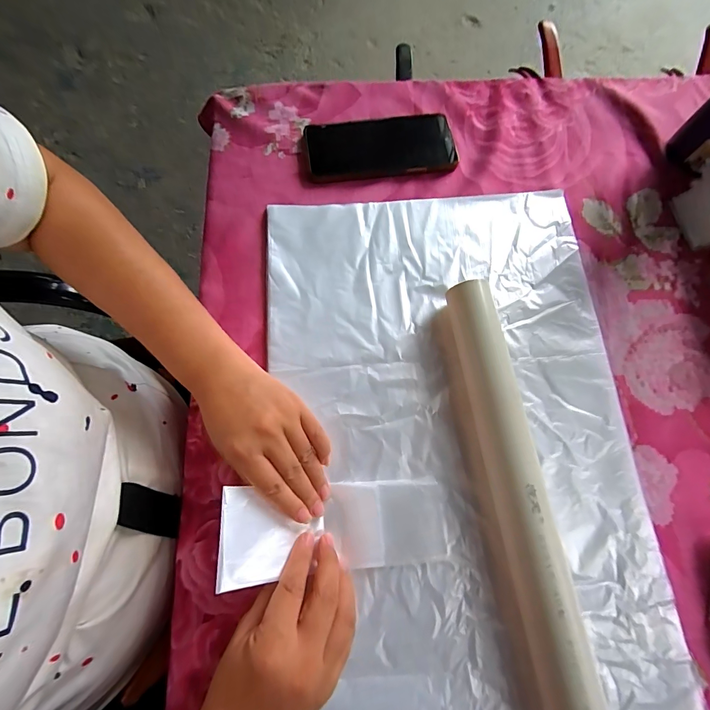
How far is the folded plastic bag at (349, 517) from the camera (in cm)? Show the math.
Edges: (219, 540), (443, 531)
Real span across the line of sight ≈ 17.1 cm
Apparent span = √((443 − 219)² + (540 − 531)²) = 224 px
Focal length ≈ 360 px
Distance from the camera = focal length × real span ÷ apparent span = 360 × 17.1 ÷ 224 = 27.5 cm
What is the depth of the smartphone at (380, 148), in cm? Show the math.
Edges: (305, 154), (454, 142)
Real span across the line of sight ≈ 16.5 cm
Apparent span = √((454 − 305)² + (154 − 142)²) = 149 px
Distance from the camera = focal length × real span ÷ apparent span = 360 × 16.5 ÷ 149 = 39.9 cm
